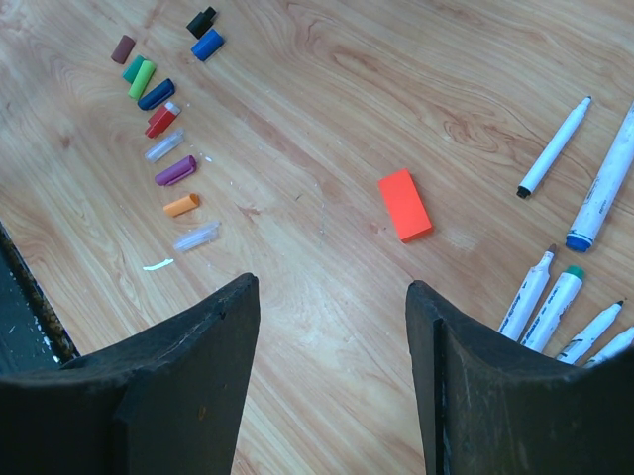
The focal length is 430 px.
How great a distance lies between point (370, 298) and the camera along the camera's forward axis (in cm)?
30.9

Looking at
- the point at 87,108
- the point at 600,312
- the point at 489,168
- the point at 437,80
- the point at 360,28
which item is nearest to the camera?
the point at 600,312

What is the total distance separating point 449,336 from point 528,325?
0.21 m

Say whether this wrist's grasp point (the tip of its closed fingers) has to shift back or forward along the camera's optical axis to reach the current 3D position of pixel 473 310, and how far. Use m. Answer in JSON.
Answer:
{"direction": "forward", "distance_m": 0.131}

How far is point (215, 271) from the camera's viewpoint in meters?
0.37

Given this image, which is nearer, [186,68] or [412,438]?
[412,438]

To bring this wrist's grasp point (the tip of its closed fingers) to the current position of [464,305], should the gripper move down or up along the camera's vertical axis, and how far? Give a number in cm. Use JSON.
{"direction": "down", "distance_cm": 2.9}

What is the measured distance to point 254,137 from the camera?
1.272 ft

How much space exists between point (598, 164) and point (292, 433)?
0.929 feet

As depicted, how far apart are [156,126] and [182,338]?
14.99 inches

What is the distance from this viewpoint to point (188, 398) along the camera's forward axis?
0.09 metres

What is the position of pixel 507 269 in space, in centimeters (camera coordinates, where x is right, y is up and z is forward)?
(12.9, -2.2, 27.7)

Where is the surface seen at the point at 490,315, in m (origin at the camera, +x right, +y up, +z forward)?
(0.116, -0.052, 0.275)

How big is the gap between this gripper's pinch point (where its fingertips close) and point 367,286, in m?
0.17

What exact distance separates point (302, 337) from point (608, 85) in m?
0.28

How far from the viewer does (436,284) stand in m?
0.29

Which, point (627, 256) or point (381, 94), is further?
point (381, 94)

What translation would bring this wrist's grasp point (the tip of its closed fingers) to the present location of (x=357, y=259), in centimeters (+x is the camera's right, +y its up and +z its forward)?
(2.6, 0.0, 17.1)

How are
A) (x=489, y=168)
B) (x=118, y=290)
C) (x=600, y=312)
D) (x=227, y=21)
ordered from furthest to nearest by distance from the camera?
(x=227, y=21), (x=118, y=290), (x=489, y=168), (x=600, y=312)

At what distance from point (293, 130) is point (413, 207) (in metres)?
0.14

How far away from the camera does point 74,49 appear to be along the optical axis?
52.5cm

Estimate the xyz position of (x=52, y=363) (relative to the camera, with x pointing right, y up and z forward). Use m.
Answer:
(-0.246, -0.118, 0.414)

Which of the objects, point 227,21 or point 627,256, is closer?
point 627,256

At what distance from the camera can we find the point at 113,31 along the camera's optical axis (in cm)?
50.6

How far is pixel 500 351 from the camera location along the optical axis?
0.08m

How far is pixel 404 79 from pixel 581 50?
0.13 m

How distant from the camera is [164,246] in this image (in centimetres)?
39.6
